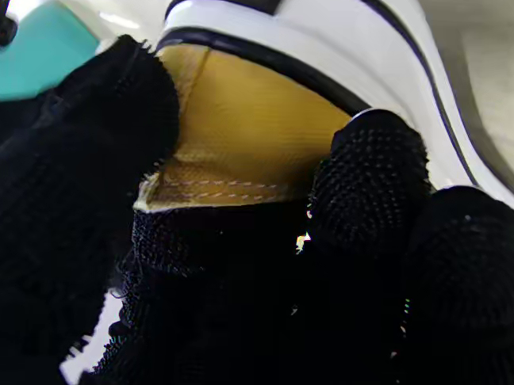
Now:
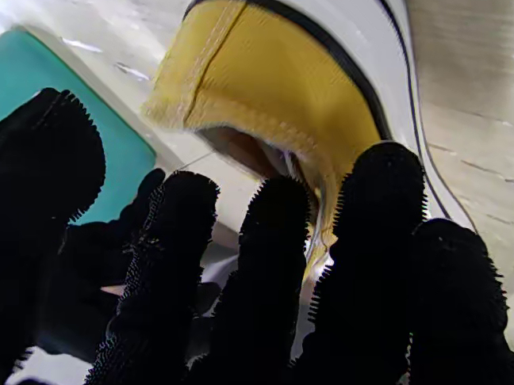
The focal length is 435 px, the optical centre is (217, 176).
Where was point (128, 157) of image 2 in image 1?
hidden
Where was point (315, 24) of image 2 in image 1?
moved
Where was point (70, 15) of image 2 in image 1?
out of view
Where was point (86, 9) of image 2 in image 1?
out of view
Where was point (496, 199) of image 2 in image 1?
out of view
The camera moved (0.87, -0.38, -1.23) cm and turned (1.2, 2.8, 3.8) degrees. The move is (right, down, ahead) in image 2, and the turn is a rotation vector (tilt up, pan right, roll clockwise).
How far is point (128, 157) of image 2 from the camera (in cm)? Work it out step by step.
In image 1: hidden, so can't triangulate
Depth ≈ 51.5 cm
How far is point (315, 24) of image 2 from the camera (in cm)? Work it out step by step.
In image 1: it moved, so can't triangulate
Depth ≈ 10.2 cm
